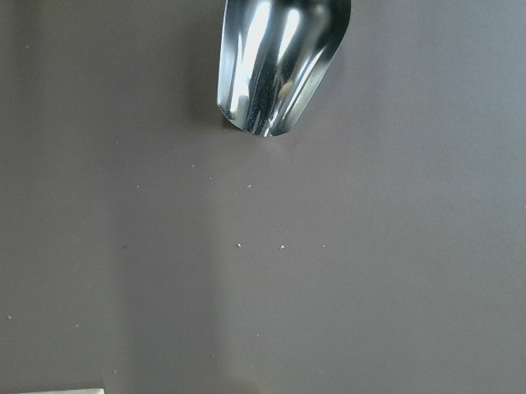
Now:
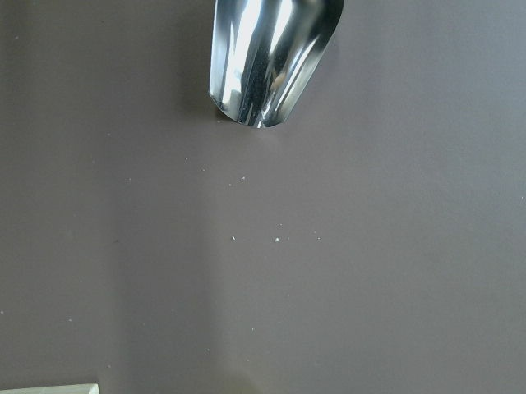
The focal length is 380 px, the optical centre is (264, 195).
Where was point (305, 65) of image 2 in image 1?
[312, 75]
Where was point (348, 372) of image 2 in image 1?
[352, 379]
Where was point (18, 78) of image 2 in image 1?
[28, 86]
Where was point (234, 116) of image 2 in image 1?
[241, 125]
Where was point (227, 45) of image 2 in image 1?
[235, 56]
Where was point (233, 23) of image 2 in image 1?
[241, 34]
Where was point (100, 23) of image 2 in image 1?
[109, 32]
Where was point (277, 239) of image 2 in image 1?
[282, 246]
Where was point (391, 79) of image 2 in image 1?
[396, 89]
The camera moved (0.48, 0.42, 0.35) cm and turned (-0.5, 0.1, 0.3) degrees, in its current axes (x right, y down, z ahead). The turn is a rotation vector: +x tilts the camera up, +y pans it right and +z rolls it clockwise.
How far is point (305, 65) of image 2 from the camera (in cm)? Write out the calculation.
Same point in image 1: (312, 75)
Lens distortion: small
With the camera's turn undone = (312, 75) rotated by (0.5, -0.1, -0.3) degrees = (311, 71)
Shift in x = 311 - 305 = 6 px, too small to triangulate
Depth ~ 30.6 cm
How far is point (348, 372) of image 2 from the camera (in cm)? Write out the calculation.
Same point in image 1: (352, 379)
Lens distortion: small
With the camera's turn undone = (352, 379) rotated by (0.5, -0.1, -0.3) degrees = (352, 374)
Shift in x = 352 - 348 = 4 px, too small to triangulate
Depth ~ 35.6 cm
